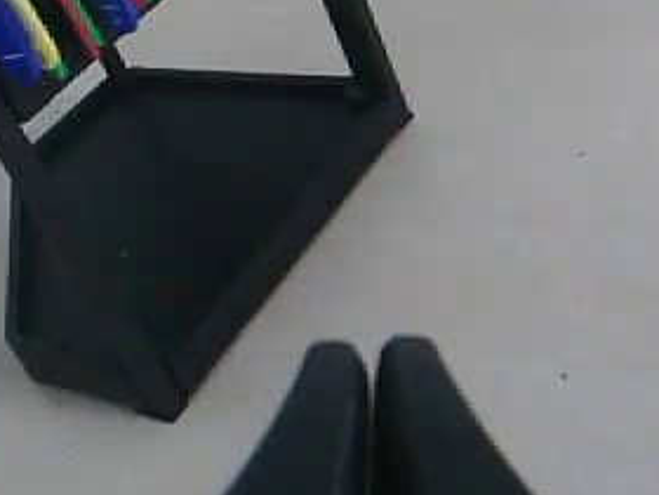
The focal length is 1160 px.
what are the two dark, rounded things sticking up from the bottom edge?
the gripper's fingers
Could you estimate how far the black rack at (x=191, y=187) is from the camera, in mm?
Roughly 648 mm
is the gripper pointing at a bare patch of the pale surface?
yes, there's just plain pale surface in front of its fingertips.
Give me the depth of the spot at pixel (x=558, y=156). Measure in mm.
Roughly 570 mm
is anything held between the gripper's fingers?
no, nothing visible
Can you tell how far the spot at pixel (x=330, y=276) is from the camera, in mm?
Roughly 566 mm
